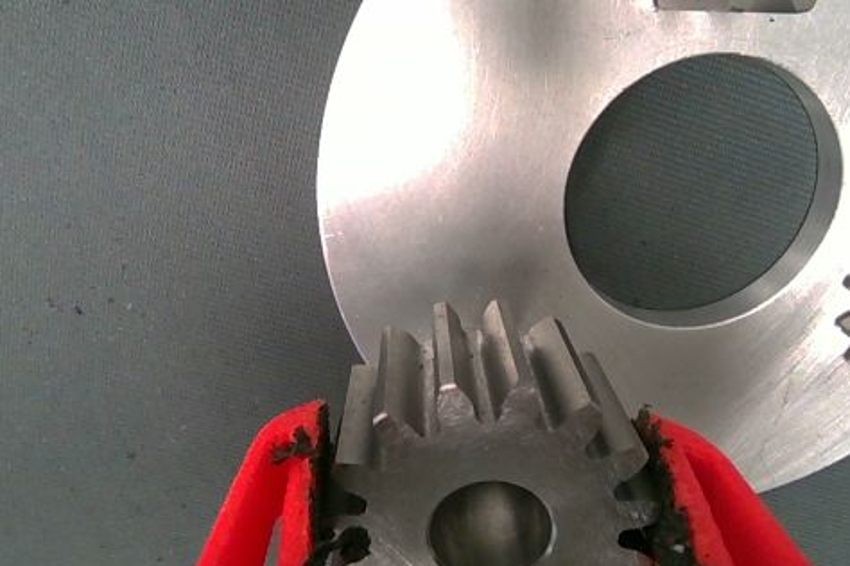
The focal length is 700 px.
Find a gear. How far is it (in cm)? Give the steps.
Pixel: (486, 505)
Endpoints: (335, 477), (640, 482)
Apparent span = √((640 − 335)² + (482 − 477)²) = 305 px
Actual span ≈ 3.6 cm
Depth = focal length × actual span ÷ apparent span = 700 × 3.6 ÷ 305 = 8.3 cm
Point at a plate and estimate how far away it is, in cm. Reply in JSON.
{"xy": [418, 169], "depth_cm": 12.4}
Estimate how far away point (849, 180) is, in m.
0.129
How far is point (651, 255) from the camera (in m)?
0.138
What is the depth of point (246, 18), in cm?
12.0
